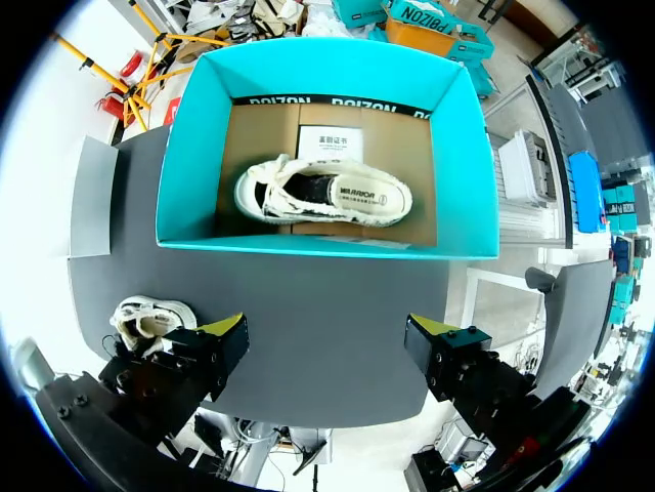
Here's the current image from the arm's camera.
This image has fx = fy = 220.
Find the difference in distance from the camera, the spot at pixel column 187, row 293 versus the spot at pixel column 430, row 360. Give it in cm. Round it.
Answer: Close to 27 centimeters.
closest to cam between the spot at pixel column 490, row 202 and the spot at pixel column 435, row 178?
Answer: The spot at pixel column 490, row 202 is in front.
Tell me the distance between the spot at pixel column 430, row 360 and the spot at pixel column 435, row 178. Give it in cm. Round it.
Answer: It's about 34 centimeters.
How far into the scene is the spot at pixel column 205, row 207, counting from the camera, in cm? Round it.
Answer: Approximately 30 centimeters.
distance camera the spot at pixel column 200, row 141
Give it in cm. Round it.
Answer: About 25 centimeters from the camera.
